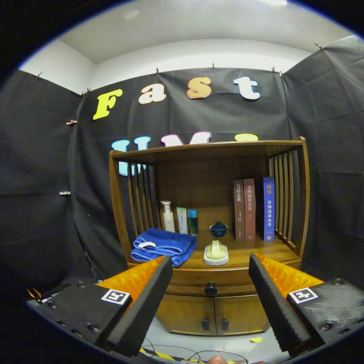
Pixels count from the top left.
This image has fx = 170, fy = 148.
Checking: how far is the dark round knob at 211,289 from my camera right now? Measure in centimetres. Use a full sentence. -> Measured from the camera, the dark round knob at 211,289 is 35.5 cm away.
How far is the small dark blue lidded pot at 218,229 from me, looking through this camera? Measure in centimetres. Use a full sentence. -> Looking through the camera, the small dark blue lidded pot at 218,229 is about 61.5 cm away.
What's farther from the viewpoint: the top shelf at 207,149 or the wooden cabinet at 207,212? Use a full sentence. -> Of the two, the top shelf at 207,149 and the wooden cabinet at 207,212, the farther is the wooden cabinet.
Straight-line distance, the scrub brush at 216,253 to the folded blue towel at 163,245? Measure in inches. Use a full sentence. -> A string stretched from the scrub brush at 216,253 to the folded blue towel at 163,245 would measure 6.4 in.
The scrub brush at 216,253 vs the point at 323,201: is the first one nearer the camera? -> Yes
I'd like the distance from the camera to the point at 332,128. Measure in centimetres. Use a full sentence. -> The point at 332,128 lies at roughly 61.5 cm from the camera.
